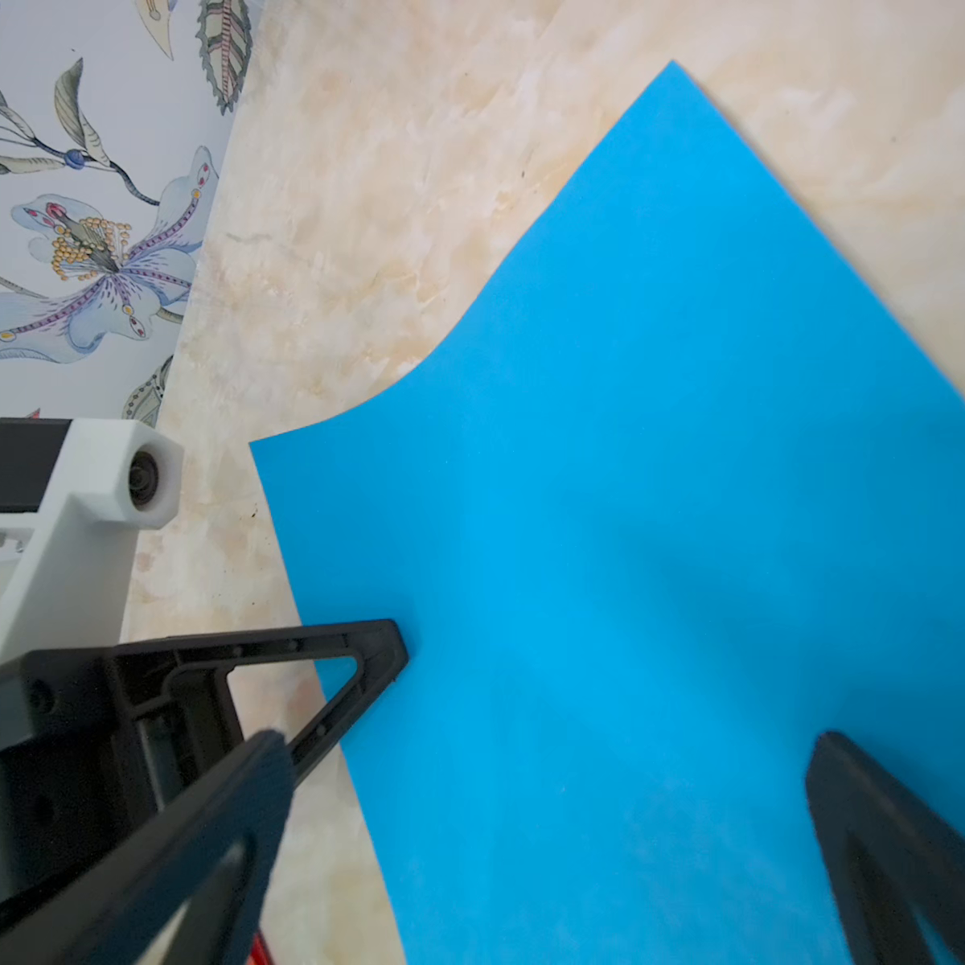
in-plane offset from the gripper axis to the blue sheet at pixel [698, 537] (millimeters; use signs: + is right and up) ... (31, 23)
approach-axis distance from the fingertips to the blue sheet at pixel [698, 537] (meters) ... 0.04
